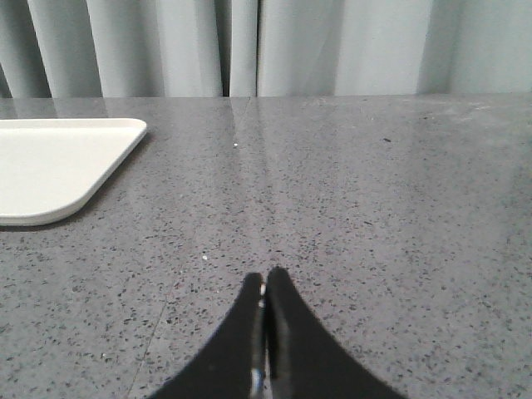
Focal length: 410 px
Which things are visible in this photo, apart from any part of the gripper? A flat tray-like object, a speckled surface and pale panels
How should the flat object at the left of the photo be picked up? It should be grasped gently by its edge and kept level while it is lifted.
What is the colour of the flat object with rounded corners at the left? Off-white
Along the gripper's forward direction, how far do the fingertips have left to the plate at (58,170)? 271 millimetres from the fingertips.
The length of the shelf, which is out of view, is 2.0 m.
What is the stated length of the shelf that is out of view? The stated length of the shelf is 2.0 m.
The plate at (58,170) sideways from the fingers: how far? Maybe 194 millimetres to the left.
